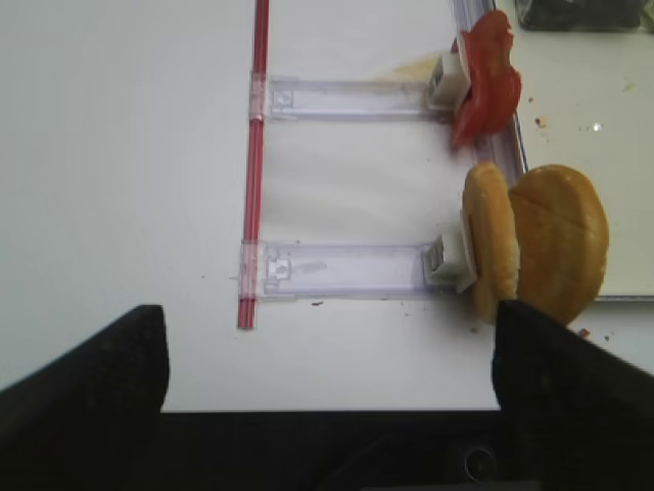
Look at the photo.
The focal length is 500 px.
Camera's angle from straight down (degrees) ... 20°
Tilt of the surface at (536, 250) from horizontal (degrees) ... 73°
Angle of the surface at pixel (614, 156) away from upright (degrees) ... 89°
